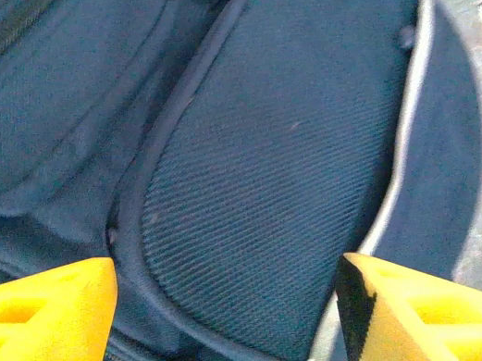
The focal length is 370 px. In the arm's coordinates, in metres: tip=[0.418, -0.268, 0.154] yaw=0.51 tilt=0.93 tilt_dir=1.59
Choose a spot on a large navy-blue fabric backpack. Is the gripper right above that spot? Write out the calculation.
Large navy-blue fabric backpack: at (170, 118)
Where the gripper would land: (172, 272)
Error right in the picture ≈ -0.005 m
Error up in the picture ≈ 0.053 m
Picture right, in the arm's axes = (cos(yaw), sin(yaw)) = (cos(0.51), sin(0.51)) = (0.873, 0.488)
Picture up, in the arm's axes = (-sin(yaw), cos(yaw)) = (-0.488, 0.873)
Move = error right × picture right + error up × picture up = -0.005 × (0.873, 0.488) + 0.053 × (-0.488, 0.873) = (-0.030, 0.044) m
New position = tip + move = (0.418, -0.268) + (-0.030, 0.044) = (0.388, -0.224) m
Length of the move = √((-0.030)² + 0.044²) = 0.053 m
Lined up (within 0.02 m)? 0.053 ≥ 0.02, so no
